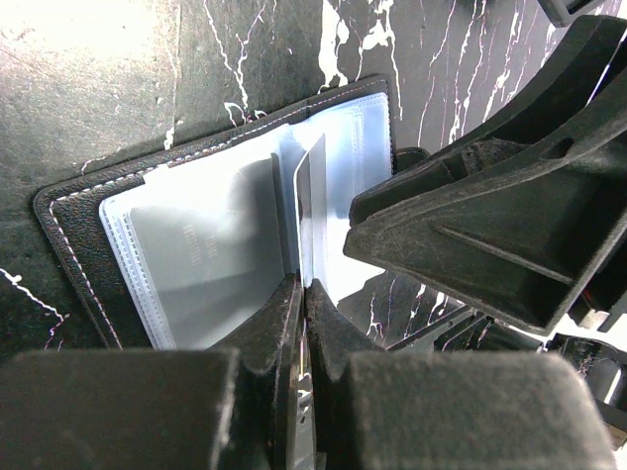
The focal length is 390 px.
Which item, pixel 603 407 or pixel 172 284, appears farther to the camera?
pixel 603 407

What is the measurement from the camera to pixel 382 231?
148mm

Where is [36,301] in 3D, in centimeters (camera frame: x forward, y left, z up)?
(10.5, 7.7, -1.8)

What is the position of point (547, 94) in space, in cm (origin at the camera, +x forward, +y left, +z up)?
(14.7, -8.8, 5.3)

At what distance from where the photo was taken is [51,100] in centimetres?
9.5

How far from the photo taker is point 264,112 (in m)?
0.144

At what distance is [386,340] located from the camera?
0.907ft

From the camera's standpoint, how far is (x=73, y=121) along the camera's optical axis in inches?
3.95

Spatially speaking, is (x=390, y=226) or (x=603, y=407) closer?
(x=390, y=226)

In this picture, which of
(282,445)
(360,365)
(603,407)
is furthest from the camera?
(603,407)

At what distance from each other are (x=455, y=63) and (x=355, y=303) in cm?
15.7

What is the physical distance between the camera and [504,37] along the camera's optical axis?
27.6 cm

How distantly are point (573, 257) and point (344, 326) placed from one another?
0.285 ft

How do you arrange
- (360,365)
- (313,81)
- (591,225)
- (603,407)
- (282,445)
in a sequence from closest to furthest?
(360,365), (282,445), (591,225), (313,81), (603,407)

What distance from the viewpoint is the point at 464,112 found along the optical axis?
263mm

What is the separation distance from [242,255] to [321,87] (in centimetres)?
7.7

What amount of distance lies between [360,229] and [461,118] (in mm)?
157

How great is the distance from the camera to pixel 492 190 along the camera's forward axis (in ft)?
0.416

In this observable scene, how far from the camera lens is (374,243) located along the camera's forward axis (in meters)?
0.151

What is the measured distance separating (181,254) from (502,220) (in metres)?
0.111

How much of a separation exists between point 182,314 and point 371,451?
0.118 m

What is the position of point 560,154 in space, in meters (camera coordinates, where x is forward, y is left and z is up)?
(0.117, -0.074, 0.024)

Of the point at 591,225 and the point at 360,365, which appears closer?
the point at 360,365
